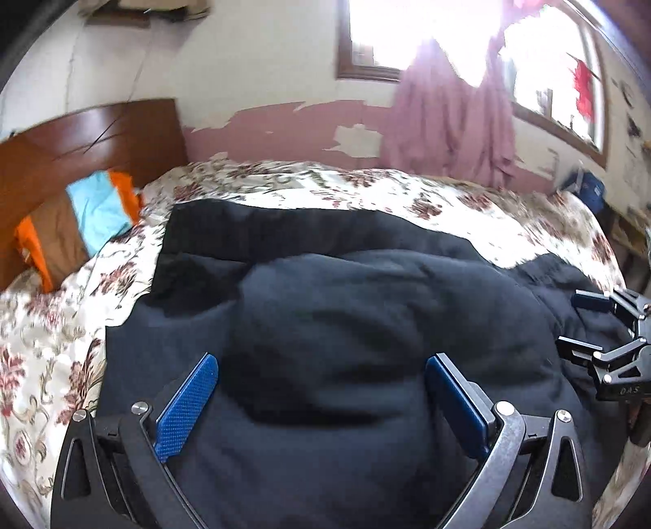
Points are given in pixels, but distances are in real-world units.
Determine the distance from the point at 526,204 to the point at 454,374. No need to be exact. 129 cm
Determine the distance from the point at 518,166 to the point at 385,100. No need to be exact. 75 cm
Determine the distance from the point at 475,125 to the point at 313,129. No need to be exact. 77 cm
What depth does the camera see the point at 475,125 at? No need to be exact. 80 cm
distance camera the point at 526,204
No need to be exact. 87 cm
Less than 6 cm from the camera: is that where the point at 454,374 is? No
Depth reading at the point at 518,166? No need to be exact. 87 cm
